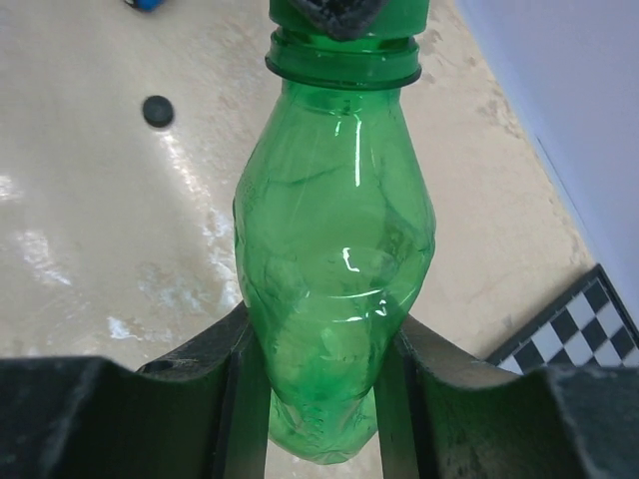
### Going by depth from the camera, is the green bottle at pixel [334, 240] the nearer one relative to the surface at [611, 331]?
Yes

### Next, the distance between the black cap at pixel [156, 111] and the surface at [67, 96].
8.2cm

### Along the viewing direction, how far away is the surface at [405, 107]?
49.2cm

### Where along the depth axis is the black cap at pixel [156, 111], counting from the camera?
38.8cm

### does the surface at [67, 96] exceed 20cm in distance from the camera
Yes

